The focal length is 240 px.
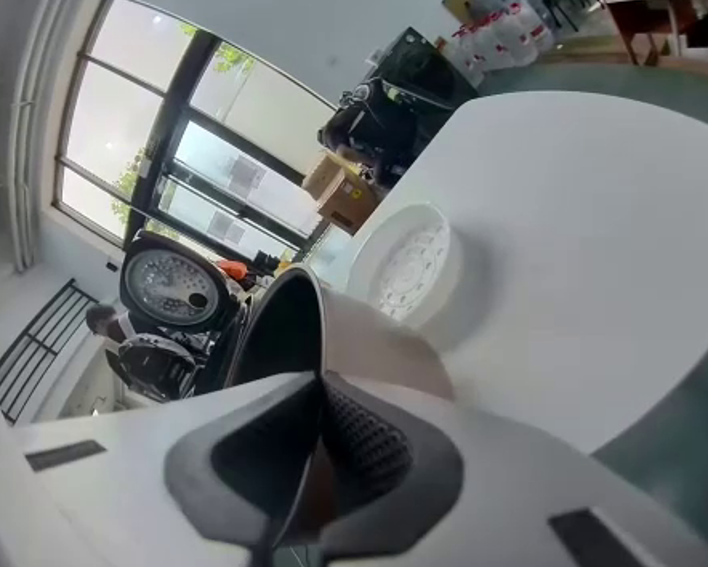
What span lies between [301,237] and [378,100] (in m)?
2.41

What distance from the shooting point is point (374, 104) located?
47.41 inches

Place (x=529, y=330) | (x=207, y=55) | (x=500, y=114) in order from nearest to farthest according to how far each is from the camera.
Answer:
(x=529, y=330) → (x=500, y=114) → (x=207, y=55)

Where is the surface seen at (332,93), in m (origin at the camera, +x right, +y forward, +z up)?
(-0.183, 2.070, 1.976)

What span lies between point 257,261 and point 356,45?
2632 mm

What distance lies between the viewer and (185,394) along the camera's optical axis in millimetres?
1176

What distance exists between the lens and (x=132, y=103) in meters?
1.76

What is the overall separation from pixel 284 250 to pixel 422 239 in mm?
3329

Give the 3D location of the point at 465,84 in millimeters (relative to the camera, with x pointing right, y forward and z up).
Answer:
(959, 1513, 1577)

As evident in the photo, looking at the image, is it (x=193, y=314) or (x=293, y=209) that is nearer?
(x=193, y=314)

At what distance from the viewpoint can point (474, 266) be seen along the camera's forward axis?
0.29 metres

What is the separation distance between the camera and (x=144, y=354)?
1061 mm

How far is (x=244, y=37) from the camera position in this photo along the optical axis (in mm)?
1534

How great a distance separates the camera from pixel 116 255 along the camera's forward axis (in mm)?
2795

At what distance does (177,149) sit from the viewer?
2315mm

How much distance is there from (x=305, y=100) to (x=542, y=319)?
9.948 feet

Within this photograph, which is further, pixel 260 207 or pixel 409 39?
pixel 260 207

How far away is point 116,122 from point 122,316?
2958 millimetres

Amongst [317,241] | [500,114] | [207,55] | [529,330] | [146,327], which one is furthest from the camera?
[317,241]

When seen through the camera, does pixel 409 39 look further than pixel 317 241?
No

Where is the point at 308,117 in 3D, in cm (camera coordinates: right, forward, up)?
(-49.9, 239.3, 193.1)

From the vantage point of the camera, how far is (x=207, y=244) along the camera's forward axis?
314.8 centimetres

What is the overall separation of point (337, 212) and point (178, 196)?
2333 mm
